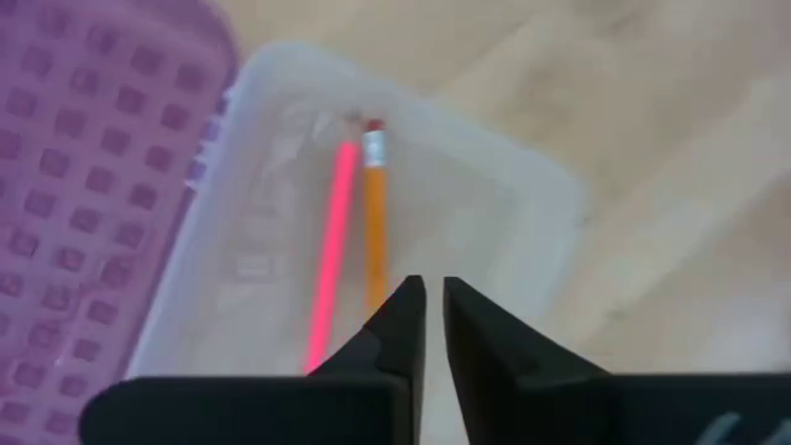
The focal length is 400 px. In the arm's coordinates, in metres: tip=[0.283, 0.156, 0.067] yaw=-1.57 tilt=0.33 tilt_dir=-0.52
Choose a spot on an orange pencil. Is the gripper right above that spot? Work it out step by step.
Orange pencil: pixel (375, 152)
Spot straight below the gripper: (396, 259)
Error right in the picture ≈ -0.010 m
Error up in the picture ≈ 0.046 m
Picture right, in the arm's axes = (cos(yaw), sin(yaw)) = (cos(-1.57), sin(-1.57)) = (0.001, -1.000)
Picture up, in the arm's axes = (-sin(yaw), cos(yaw)) = (1.000, 0.001)
Move = error right · picture right + error up · picture up = -0.010 · (0.001, -1.000) + 0.046 · (1.000, 0.001) = (0.046, 0.010) m
Goal = tip + move = (0.283, 0.156) + (0.046, 0.010) = (0.329, 0.166) m
Distance to move = √(0.046² + 0.010²) = 0.047 m
Lined up (within 0.02 m)? 0.047 ≥ 0.02, so no
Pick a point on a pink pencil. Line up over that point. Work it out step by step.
Pink pencil: pixel (330, 263)
Spot straight below the gripper: (396, 259)
Error right in the picture ≈ -0.029 m
Error up in the picture ≈ -0.001 m
Picture right, in the arm's axes = (cos(yaw), sin(yaw)) = (cos(-1.57), sin(-1.57)) = (0.001, -1.000)
Picture up, in the arm's axes = (-sin(yaw), cos(yaw)) = (1.000, 0.001)
Move = error right · picture right + error up · picture up = -0.029 · (0.001, -1.000) + (-0.001) · (1.000, 0.001) = (-0.001, 0.029) m
Goal = tip + move = (0.283, 0.156) + (-0.001, 0.029) = (0.282, 0.185) m
Distance to move = √((-0.001)² + 0.029²) = 0.029 m
Lined up before moving (within 0.02 m)? 0.029 ≥ 0.02, so no
